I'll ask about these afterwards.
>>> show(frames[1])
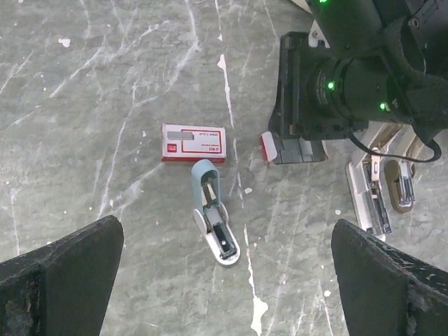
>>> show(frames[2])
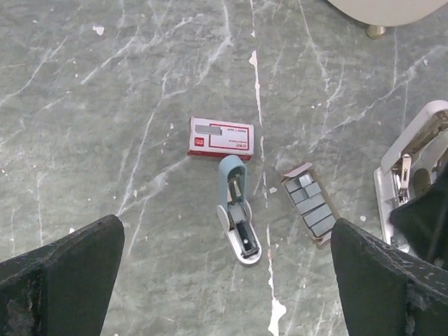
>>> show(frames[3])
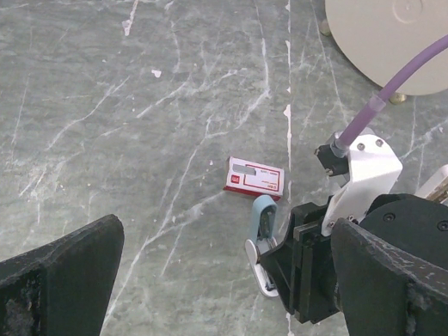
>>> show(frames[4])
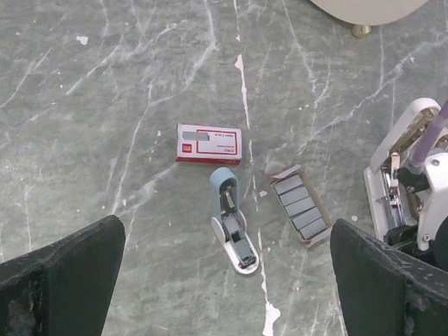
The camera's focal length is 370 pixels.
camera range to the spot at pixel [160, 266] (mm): 356
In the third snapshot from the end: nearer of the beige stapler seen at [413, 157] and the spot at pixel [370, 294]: spot at pixel [370, 294]
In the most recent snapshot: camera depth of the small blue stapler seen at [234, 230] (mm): 365
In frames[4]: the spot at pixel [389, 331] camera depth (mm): 87
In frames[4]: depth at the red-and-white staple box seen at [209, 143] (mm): 393
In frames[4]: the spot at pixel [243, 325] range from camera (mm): 354
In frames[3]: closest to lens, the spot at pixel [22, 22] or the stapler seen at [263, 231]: stapler seen at [263, 231]
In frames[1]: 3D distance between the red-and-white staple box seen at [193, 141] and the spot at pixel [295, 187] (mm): 129
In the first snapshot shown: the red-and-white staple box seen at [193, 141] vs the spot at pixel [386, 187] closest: red-and-white staple box seen at [193, 141]
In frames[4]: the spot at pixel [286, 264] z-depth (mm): 384
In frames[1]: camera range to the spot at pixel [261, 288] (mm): 381
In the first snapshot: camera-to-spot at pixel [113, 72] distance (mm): 422
